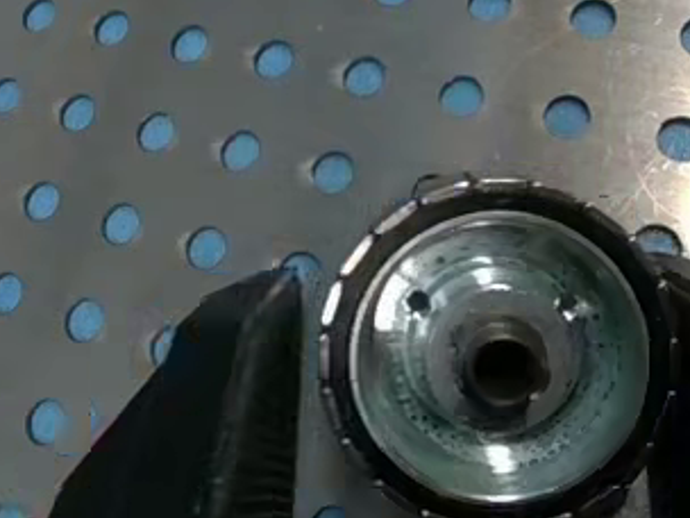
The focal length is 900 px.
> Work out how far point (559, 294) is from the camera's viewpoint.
95 millimeters
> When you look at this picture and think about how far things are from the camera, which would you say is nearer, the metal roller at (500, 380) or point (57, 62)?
the metal roller at (500, 380)
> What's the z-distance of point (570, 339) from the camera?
93 millimeters
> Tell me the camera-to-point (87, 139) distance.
149 millimeters
